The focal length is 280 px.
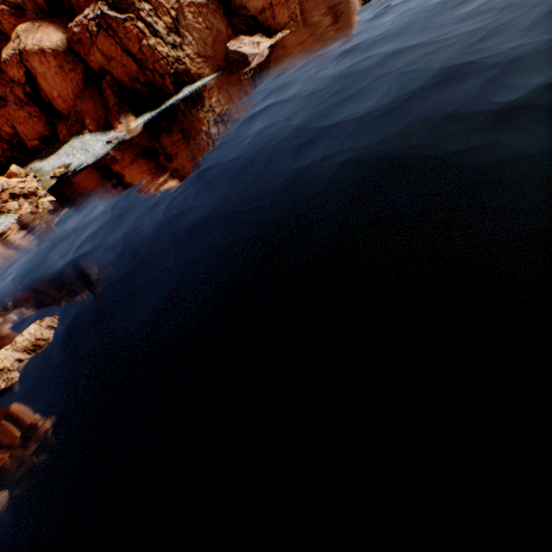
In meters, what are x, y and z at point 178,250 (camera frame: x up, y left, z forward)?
(1.46, 5.56, 15.80)

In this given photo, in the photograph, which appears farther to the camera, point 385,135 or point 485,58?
point 485,58

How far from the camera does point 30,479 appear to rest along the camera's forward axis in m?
9.86

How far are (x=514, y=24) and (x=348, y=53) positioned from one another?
42.9ft

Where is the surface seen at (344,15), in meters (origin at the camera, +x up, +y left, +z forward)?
(35.18, -9.25, 37.22)

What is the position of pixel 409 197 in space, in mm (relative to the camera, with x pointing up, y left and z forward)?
(3195, -5454, 11297)

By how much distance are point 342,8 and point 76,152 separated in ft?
157

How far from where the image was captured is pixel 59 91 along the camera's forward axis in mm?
49312

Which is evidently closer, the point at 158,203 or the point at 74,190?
the point at 158,203

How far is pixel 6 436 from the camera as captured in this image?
11.8m

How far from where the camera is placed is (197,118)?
33188mm

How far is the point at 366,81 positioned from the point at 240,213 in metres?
14.8

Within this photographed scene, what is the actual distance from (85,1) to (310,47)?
143 feet

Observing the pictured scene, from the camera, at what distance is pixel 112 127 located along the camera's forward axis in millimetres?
47750

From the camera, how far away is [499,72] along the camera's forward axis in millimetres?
14414

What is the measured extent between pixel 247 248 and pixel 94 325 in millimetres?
9064

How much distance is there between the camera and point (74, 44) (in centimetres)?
4553

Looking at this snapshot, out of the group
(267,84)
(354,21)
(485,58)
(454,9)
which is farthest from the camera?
(354,21)

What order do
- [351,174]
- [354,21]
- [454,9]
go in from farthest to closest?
1. [354,21]
2. [454,9]
3. [351,174]

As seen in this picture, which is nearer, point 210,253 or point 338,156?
point 210,253

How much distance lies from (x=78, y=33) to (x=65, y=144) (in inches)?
689

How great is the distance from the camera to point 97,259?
19344 millimetres

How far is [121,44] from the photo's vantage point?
43844 millimetres
